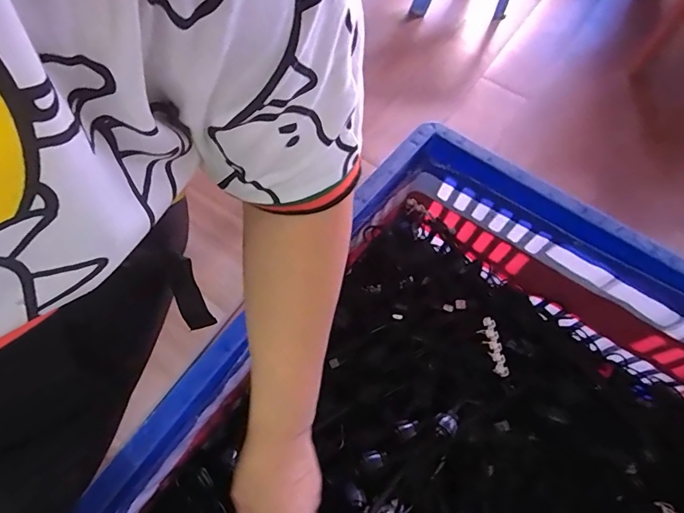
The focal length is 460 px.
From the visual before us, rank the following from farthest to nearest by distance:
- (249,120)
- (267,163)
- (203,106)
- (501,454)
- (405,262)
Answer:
1. (405,262)
2. (501,454)
3. (267,163)
4. (249,120)
5. (203,106)

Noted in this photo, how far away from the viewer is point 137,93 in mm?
155

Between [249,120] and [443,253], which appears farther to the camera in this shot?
[443,253]

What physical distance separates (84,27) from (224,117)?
8.2cm

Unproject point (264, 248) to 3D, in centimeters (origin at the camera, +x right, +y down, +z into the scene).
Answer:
(-5.7, -0.6, 32.6)

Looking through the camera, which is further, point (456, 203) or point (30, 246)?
point (456, 203)

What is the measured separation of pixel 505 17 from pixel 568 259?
3.626 feet

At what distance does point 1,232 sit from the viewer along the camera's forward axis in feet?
0.47

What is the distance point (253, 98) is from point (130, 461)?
0.35 meters

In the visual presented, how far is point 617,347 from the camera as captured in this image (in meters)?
0.71

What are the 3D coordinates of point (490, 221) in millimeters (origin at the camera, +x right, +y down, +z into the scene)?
(209, -49, 678)

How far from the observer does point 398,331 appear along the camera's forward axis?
0.61m

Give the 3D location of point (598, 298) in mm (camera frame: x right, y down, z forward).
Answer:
(355, 59, 679)

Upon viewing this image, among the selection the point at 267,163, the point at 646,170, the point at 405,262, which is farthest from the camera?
the point at 646,170

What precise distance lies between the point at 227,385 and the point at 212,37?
1.406 ft

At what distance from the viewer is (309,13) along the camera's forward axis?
18.2 centimetres

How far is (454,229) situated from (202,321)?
474 millimetres

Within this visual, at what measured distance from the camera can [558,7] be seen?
1.56m

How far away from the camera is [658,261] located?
57.4 cm

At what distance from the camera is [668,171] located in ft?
4.58

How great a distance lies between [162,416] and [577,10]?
1.75 m

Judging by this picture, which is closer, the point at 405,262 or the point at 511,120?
the point at 405,262

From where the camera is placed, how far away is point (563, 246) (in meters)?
0.64
